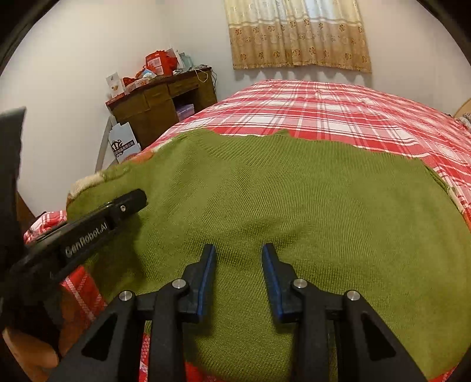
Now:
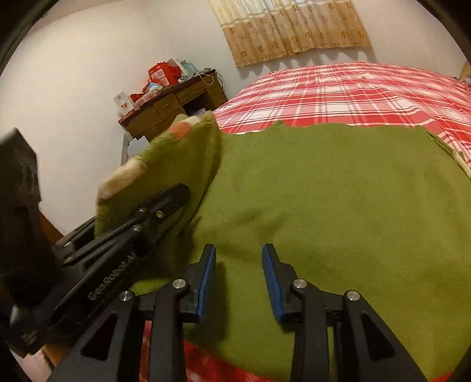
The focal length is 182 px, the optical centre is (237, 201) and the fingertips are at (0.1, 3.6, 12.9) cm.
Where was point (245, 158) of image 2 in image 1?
[248, 160]
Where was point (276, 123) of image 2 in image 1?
[281, 131]
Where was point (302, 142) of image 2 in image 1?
[309, 156]
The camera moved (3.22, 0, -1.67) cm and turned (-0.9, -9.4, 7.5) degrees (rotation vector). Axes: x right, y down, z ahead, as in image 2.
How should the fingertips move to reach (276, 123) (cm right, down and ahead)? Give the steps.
In image 1: (281, 131)
Lens distortion: small
With the camera's turn undone = (281, 131) rotated by (0.9, 9.4, -7.5) degrees = (304, 117)
Parallax in x = 304 − 276 = 28 px
Pixels from centre = 304 − 237 = 67 px
Depth = (focal length × move right − pixels from centre × move ahead) / parallax = (182 × 3.22 − 67 × (-1.67)) / 28 = (586.04 − (-111.89)) / 28 = 697.93 / 28 = 24.9 cm
Right of the camera ≈ 6.0 cm
Down from the camera ≈ -11.7 cm
Offset = (right, down, depth) − fingertips = (6.0, -11.7, 24.9) − (0.1, 3.6, 12.9) = (5.9, -15.3, 12.0) cm
Between the fingers? no
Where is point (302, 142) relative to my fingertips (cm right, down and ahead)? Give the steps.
In image 1: (309, 156)
Lens distortion: small
With the camera's turn undone = (309, 156) rotated by (0.9, 9.4, -7.5) degrees = (339, 137)
Parallax in x = 339 − 302 = 37 px
Pixels from centre = 339 − 237 = 102 px
Depth = (focal length × move right − pixels from centre × move ahead) / parallax = (182 × 3.22 − 102 × (-1.67)) / 37 = (586.04 − (-170.34)) / 37 = 756.38 / 37 = 20.4 cm
Right of the camera ≈ 8.0 cm
Down from the camera ≈ -7.3 cm
Offset = (right, down, depth) − fingertips = (8.0, -7.3, 20.4) − (0.1, 3.6, 12.9) = (7.9, -10.9, 7.5) cm
Between the fingers? no
